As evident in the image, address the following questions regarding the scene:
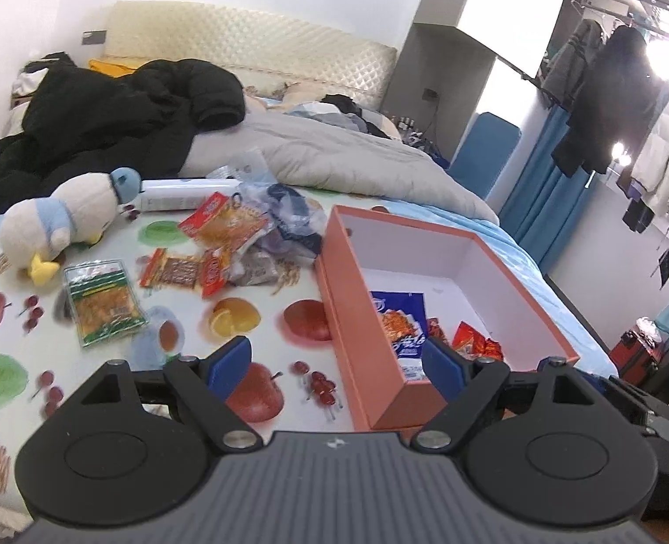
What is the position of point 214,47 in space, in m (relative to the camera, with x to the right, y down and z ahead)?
(-0.677, -1.245, 1.423)

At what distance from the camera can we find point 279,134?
32.84 inches

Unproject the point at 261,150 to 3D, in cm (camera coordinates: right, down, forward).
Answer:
(-17.3, -28.9, 73.0)

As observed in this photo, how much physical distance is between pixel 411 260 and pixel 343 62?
65.37 inches

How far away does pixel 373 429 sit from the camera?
30.3 centimetres

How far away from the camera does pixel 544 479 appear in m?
0.041

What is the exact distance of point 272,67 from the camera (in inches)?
63.04

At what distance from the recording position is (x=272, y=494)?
45mm

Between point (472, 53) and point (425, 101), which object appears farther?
point (425, 101)

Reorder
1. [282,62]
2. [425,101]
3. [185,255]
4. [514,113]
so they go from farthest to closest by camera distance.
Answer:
[425,101] > [514,113] > [282,62] > [185,255]

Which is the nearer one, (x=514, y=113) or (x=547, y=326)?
(x=547, y=326)

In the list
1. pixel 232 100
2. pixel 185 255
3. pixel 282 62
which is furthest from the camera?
pixel 282 62

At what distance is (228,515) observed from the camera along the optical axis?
3.9cm

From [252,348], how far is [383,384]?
0.582 ft

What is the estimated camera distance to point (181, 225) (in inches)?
21.18

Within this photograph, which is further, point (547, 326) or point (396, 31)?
point (396, 31)

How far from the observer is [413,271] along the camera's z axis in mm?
625

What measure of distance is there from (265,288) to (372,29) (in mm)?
1976

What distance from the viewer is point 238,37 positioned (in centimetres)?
143.3

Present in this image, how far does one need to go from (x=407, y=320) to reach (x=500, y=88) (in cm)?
192.8

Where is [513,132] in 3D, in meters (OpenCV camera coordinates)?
(0.981, -0.761, 1.485)

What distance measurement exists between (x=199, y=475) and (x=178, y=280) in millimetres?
436

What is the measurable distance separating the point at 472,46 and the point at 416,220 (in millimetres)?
1760
